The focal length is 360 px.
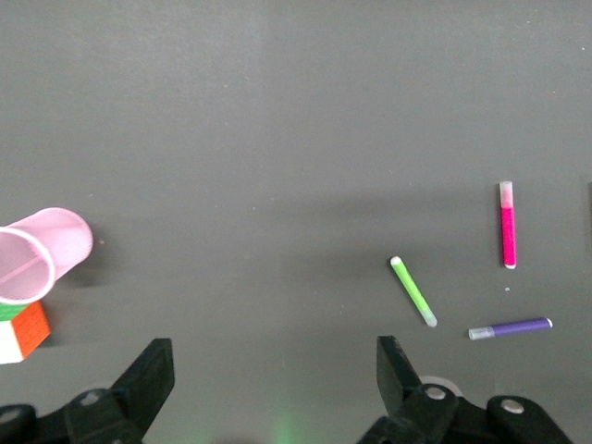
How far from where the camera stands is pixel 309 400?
0.58 meters

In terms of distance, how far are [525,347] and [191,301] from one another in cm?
53.4

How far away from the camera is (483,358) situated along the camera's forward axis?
1.901ft

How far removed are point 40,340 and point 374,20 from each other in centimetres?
60.4

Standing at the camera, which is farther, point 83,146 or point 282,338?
point 282,338

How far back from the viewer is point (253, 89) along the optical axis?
0.43 metres

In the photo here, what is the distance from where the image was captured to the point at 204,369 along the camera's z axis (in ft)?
1.81

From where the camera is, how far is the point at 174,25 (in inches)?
16.04

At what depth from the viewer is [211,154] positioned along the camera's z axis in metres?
0.45

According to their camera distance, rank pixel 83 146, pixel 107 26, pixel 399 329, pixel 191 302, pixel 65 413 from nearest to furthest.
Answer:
pixel 65 413 < pixel 107 26 < pixel 83 146 < pixel 191 302 < pixel 399 329

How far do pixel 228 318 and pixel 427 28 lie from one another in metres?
0.47

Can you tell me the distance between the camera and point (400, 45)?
430mm

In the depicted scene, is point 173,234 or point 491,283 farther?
point 491,283

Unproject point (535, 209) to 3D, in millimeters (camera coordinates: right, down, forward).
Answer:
(336, -23, 506)

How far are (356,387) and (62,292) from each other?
0.46m

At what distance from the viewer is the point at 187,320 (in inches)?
20.60

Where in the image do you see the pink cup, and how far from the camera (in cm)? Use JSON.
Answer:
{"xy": [46, 250], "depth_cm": 38.5}

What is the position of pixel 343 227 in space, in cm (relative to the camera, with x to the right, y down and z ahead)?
(6.2, 0.2, 49.6)
